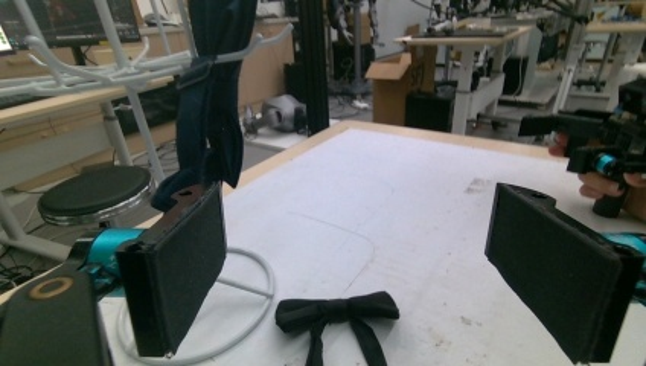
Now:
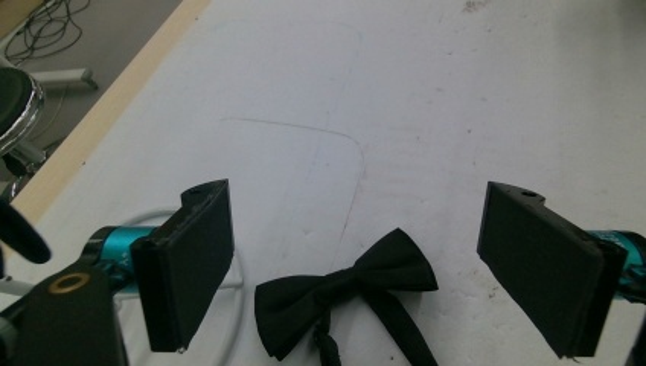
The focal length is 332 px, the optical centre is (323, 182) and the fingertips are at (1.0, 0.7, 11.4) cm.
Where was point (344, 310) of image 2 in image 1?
[334, 328]
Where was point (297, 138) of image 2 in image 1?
[334, 232]
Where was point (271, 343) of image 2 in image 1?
[283, 321]
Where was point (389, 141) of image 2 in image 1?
[394, 247]
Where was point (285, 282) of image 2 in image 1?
[300, 299]
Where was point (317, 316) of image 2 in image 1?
[317, 316]
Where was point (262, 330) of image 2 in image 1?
[278, 319]
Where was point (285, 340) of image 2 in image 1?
[292, 323]
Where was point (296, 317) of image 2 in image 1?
[303, 313]
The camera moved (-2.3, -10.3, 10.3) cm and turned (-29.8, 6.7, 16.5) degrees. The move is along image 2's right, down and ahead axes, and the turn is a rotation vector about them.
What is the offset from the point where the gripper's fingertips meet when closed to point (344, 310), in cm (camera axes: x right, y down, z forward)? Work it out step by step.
Same point in image 1: (334, 328)
Lens distortion: small
With the camera's turn undone = (334, 328) rotated by (29.8, -6.7, -16.5) degrees = (309, 146)
Shift in y = 146 - 310 = -164 px
Pixels from centre = 146 - 182 = -36 px
Depth = (focal length * move down - pixels from centre * move ahead) / shift = (332 * (-10.3) - (-36) * 10.3) / (-164) = (-3419.6 - (-370.8)) / (-164) = -3048.8 / (-164) = 18.6 cm
Right of the camera = (x - centre x) * depth / focal length = (344 - 323) * 18.6 / 332 = 1.2 cm
Down from the camera = (y - centre y) * depth / focal length = (310 - 182) * 18.6 / 332 = 7.2 cm
Offset = (right, down, depth) - fingertips = (1.2, 7.2, 18.6) - (1.0, 0.7, 11.4) = (0.2, 6.5, 7.2) cm
If I closed now, would that point be between the fingertips? no
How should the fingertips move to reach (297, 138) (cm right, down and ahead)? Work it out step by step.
Same point in image 1: (334, 232)
Lens distortion: small
With the camera's turn undone = (334, 232) rotated by (29.8, -6.7, -16.5) degrees = (282, 56)
Shift in y = 56 - 138 = -82 px
Pixels from centre = 56 - 182 = -126 px
Depth = (focal length * move down - pixels from centre * move ahead) / shift = (332 * (-10.3) - (-126) * 10.3) / (-82) = (-3419.6 - (-1297.8)) / (-82) = -2121.8 / (-82) = 25.9 cm
Right of the camera = (x - centre x) * depth / focal length = (297 - 323) * 25.9 / 332 = -2.0 cm
Down from the camera = (y - centre y) * depth / focal length = (138 - 182) * 25.9 / 332 = -3.4 cm
Offset = (right, down, depth) - fingertips = (-2.0, -3.4, 25.9) - (1.0, 0.7, 11.4) = (-3.0, -4.1, 14.5) cm
If I closed now, would that point be between the fingertips? no
